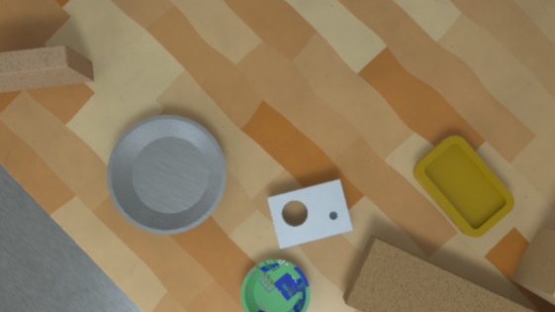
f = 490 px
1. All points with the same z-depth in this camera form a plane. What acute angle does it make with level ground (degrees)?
5
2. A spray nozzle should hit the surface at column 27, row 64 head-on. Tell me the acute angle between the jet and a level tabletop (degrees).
89
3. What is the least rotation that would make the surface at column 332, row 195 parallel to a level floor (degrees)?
0
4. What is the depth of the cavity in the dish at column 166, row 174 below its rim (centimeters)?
1.2
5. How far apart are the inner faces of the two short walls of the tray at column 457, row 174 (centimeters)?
7.3
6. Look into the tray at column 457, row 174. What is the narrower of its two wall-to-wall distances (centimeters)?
4.1
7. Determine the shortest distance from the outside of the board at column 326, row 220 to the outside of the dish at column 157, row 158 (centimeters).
4.0
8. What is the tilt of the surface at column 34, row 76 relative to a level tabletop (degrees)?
90
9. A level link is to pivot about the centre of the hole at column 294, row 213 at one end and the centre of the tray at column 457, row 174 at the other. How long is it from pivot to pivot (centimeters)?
15.7
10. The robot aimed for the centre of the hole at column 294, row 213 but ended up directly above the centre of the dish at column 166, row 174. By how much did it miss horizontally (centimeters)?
12.2
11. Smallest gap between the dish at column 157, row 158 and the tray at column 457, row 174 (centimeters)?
17.3
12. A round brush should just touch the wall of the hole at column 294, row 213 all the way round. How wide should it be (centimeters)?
2.4
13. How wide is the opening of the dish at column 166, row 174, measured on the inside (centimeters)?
10.1
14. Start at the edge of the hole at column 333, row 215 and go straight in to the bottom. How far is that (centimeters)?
1.0
